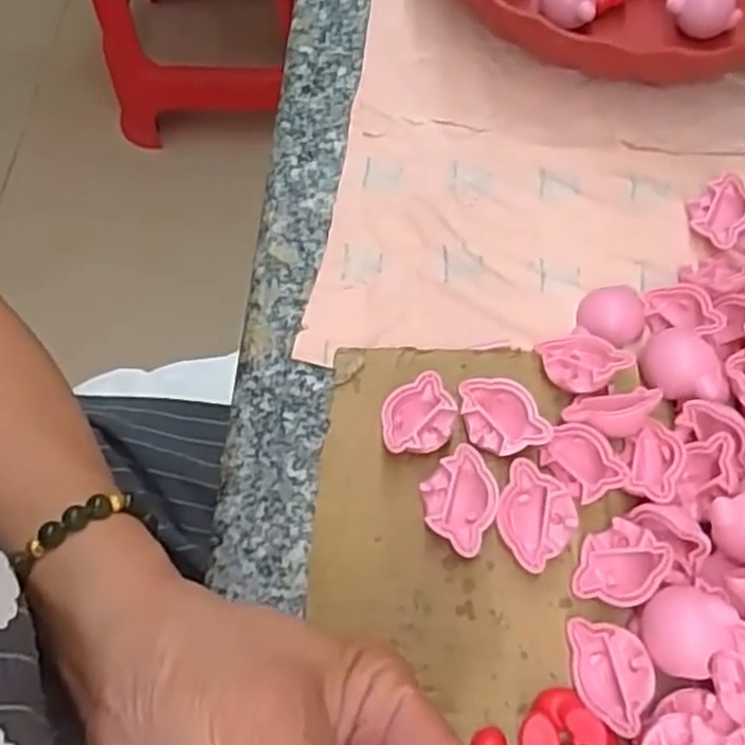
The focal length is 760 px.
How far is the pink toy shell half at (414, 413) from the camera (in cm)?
30.1
